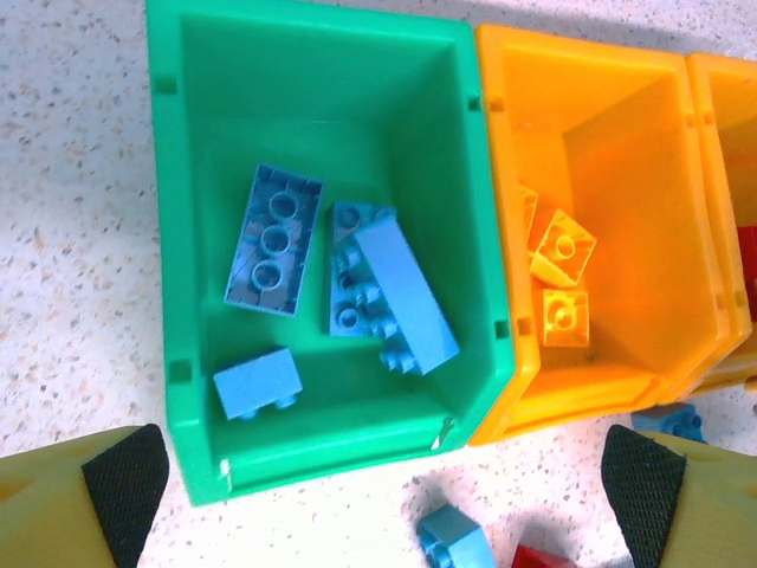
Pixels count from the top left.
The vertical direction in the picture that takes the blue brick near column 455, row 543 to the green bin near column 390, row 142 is up.
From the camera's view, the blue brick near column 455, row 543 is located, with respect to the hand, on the right.
